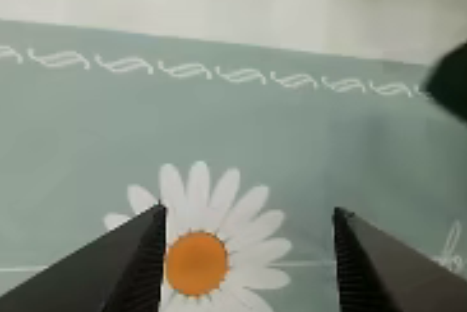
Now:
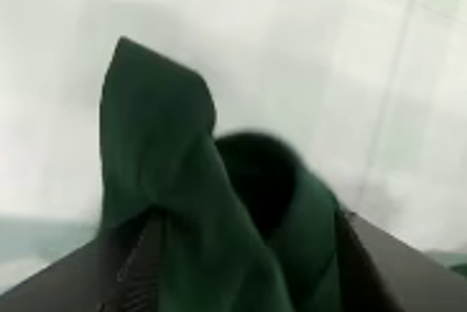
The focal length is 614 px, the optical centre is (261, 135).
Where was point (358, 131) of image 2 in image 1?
out of view
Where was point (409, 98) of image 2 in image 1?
out of view
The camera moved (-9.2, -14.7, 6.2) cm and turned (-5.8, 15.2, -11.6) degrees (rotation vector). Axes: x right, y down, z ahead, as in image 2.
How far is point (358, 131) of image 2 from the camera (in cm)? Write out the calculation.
Match in image 1: out of view, so can't triangulate
Depth ≈ 30.6 cm
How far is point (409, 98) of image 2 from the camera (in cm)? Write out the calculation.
Match in image 1: out of view, so can't triangulate
Depth ≈ 32.3 cm
